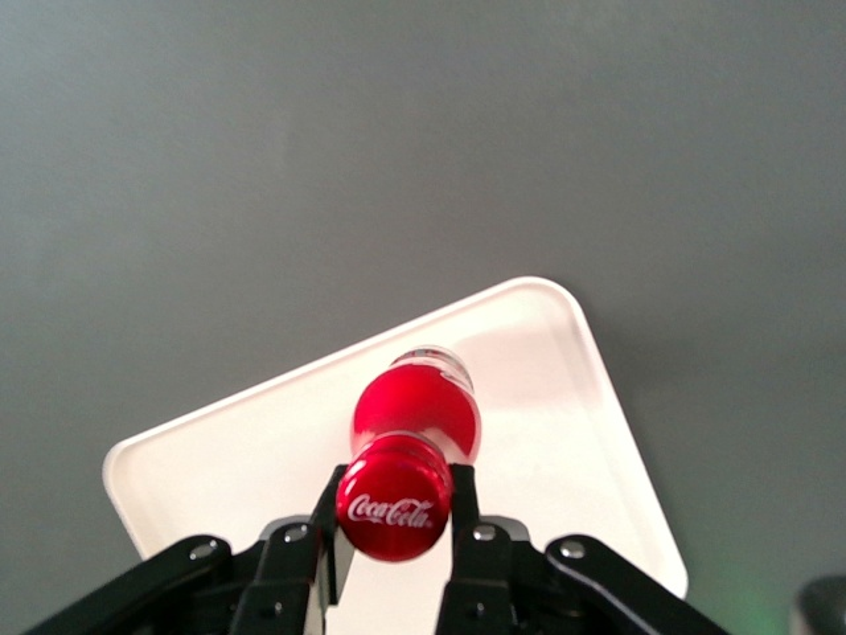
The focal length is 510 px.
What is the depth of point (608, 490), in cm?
35.6
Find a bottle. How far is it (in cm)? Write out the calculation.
Pixel: (415, 417)
Edges: (350, 441), (455, 463)
Size in the image = √((455 − 350)² + (463 − 441)²) = 107 px
Real size ≈ 3.7 cm
Depth = focal length × real size ÷ size in the image = 510 × 3.7 ÷ 107 = 17.6 cm
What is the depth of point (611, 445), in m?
0.350
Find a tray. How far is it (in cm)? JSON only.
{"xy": [245, 462], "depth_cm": 38.4}
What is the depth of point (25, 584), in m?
0.434
